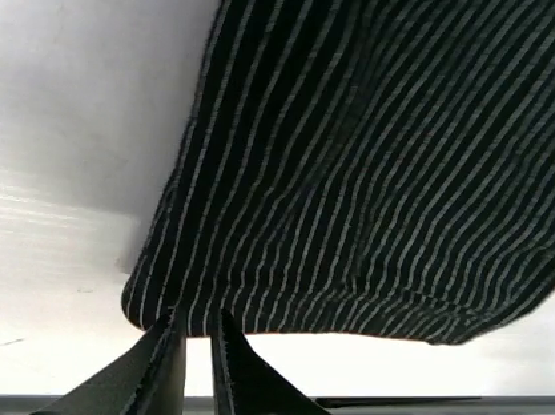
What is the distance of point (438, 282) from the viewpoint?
0.197 metres

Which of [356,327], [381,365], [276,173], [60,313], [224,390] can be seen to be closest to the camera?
[224,390]

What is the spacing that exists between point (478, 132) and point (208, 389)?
6.78 inches

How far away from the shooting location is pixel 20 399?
0.711ft

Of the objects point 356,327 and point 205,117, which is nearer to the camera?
point 205,117

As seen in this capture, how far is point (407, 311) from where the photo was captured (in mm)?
203

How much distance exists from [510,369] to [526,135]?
224 mm

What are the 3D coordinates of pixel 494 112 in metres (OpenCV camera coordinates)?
(0.061, -0.026, 0.158)

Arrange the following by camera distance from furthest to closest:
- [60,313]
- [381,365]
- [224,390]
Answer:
[381,365]
[60,313]
[224,390]

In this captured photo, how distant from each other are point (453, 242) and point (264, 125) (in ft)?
0.281

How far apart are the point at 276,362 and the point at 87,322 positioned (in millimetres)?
100

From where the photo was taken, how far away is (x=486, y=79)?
0.491 feet

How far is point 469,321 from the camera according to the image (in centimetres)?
21.8

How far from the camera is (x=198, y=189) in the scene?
148mm

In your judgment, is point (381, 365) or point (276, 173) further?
point (381, 365)

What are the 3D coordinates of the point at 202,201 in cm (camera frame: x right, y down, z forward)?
(-2.2, -0.2, 15.0)

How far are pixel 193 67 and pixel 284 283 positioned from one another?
8.1 centimetres

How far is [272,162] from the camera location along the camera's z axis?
0.147 meters

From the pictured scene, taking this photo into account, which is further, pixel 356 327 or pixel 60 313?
pixel 356 327

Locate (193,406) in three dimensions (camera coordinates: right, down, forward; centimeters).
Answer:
(-4.5, 10.6, 26.8)

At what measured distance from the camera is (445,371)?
316 millimetres

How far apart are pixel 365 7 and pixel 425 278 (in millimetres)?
104

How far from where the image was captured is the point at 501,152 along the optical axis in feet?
0.549
